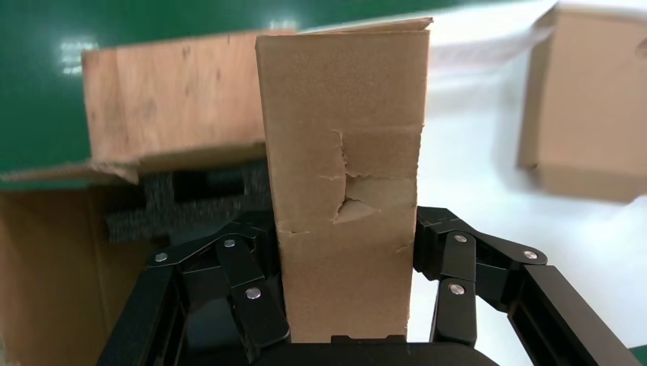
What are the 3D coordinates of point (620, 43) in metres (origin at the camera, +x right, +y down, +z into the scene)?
(0.413, -0.200, 0.460)

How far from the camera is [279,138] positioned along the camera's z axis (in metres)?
0.117

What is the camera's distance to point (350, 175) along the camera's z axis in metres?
0.122

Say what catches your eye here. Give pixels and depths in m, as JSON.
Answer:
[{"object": "small box", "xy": [343, 176], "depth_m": 0.122}]

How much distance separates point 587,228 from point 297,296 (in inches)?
23.08

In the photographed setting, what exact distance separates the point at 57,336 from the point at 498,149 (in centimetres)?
64.2

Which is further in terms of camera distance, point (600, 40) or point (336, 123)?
point (600, 40)

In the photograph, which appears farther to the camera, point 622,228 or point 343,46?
point 622,228

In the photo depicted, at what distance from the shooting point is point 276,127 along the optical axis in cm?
11.5

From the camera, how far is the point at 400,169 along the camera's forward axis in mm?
121

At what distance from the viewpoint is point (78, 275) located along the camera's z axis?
0.411 meters

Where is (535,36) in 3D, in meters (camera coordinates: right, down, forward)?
(0.311, -0.222, 0.486)

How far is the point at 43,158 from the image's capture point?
50.6 centimetres

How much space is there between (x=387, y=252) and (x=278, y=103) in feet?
0.235

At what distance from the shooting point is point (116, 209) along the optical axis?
0.492 m

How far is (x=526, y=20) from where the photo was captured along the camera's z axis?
527 millimetres

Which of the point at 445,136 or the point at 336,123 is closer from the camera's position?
the point at 336,123

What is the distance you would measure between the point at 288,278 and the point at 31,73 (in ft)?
2.012
